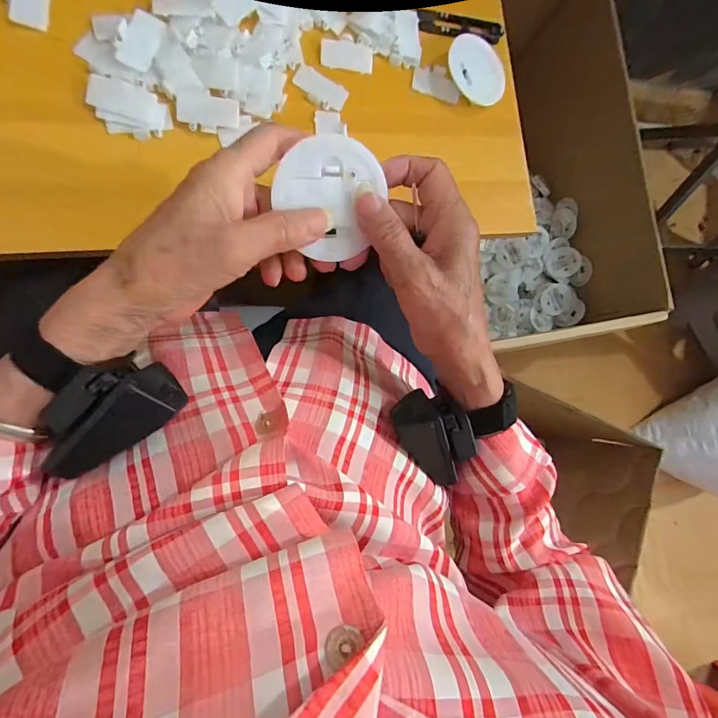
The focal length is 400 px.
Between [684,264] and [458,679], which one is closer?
[458,679]

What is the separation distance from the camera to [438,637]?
0.161 metres

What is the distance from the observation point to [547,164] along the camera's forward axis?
3.041 feet

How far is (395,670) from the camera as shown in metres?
0.141

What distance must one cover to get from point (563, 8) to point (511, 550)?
1.038 m

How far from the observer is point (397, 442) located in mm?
262

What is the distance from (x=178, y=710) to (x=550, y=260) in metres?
0.932

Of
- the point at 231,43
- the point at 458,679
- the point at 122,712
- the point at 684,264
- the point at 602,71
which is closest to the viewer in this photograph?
the point at 122,712

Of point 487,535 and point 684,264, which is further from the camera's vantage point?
point 684,264

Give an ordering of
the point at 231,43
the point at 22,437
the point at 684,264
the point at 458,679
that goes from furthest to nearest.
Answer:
1. the point at 684,264
2. the point at 231,43
3. the point at 22,437
4. the point at 458,679

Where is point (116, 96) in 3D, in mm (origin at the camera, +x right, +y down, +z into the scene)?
(-187, -202, 309)

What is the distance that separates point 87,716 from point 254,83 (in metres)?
0.398

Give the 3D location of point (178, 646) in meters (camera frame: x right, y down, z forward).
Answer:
(-0.060, 0.095, 0.132)

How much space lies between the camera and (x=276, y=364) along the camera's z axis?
26.4cm

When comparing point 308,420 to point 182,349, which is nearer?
point 308,420

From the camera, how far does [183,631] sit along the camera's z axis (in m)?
0.135

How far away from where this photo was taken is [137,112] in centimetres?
31.3

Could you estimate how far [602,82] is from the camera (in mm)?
764

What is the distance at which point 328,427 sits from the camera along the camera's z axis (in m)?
0.238

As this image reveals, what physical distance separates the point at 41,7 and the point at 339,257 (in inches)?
12.40

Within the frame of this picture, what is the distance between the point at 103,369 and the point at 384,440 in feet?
0.524

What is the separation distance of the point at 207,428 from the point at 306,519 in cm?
7.8

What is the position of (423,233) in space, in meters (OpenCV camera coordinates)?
(0.038, -0.074, 0.237)
